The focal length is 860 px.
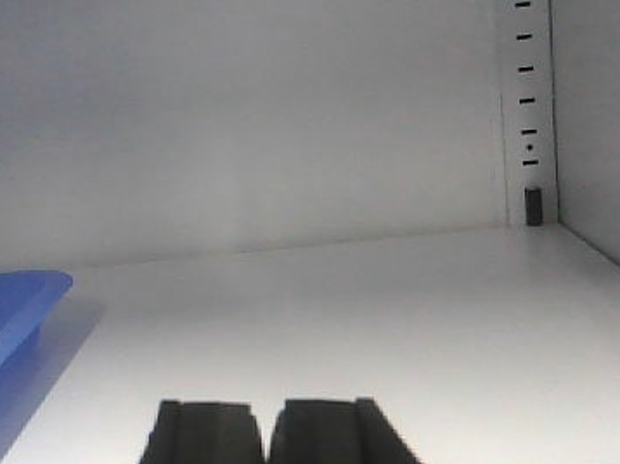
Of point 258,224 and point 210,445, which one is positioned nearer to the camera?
point 210,445

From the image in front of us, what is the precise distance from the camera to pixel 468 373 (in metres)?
0.336

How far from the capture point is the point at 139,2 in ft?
1.792

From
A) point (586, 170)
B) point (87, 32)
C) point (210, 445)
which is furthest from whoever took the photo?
point (87, 32)

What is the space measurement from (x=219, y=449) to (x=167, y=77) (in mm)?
481

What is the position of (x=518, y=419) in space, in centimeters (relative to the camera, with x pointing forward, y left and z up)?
(29.4, -7.0, -6.4)

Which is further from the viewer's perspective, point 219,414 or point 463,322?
point 463,322

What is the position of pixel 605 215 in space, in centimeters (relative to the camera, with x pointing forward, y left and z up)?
(47.3, -15.9, 0.9)

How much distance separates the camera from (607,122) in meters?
0.458

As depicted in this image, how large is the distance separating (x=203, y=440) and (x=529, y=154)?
484mm

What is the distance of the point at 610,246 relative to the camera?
46.8 centimetres

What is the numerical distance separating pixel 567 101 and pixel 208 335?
262mm

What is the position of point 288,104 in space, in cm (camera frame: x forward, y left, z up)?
(56.0, 1.4, 8.3)

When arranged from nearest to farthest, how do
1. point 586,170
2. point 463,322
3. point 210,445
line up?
point 210,445 < point 463,322 < point 586,170

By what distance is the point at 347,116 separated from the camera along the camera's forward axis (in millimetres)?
562

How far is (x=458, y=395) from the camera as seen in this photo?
31.8 cm

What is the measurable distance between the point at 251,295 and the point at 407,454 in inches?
14.33

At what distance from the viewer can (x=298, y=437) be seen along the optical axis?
101 millimetres

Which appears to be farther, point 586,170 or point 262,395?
point 586,170

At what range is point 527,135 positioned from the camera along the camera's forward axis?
0.553 m

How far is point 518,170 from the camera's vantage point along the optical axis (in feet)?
1.833

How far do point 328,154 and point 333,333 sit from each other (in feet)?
0.649

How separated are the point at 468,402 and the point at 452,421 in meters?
0.015
